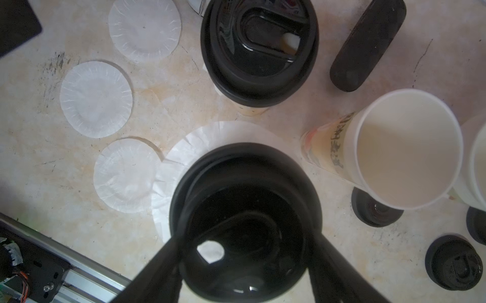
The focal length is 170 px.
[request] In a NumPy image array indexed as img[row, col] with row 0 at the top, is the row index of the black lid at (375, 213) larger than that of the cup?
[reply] yes
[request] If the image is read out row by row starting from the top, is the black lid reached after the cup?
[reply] yes
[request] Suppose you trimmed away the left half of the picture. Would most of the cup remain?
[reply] yes
